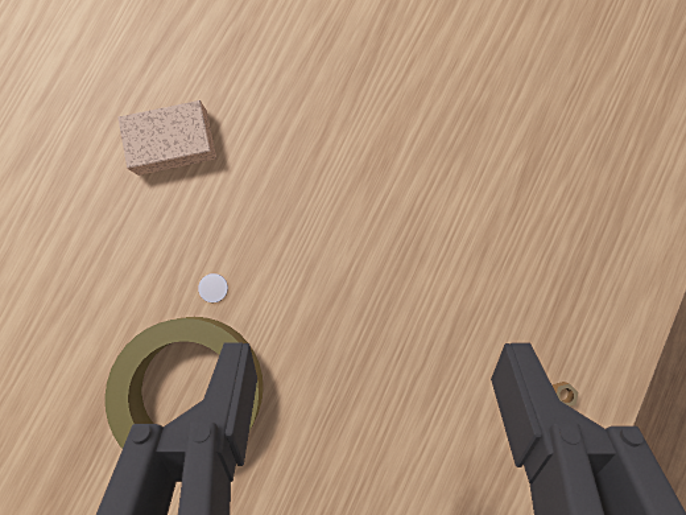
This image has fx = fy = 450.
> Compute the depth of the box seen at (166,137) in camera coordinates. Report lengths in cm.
33.3 cm
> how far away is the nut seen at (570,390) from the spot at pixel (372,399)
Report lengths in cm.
15.1 cm
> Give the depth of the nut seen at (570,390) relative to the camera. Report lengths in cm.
34.6 cm
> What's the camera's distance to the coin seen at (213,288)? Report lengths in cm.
34.5 cm
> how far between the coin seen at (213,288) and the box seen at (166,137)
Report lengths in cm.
12.0 cm
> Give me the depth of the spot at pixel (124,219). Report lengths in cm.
34.8 cm
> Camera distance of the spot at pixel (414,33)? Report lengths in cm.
37.0 cm
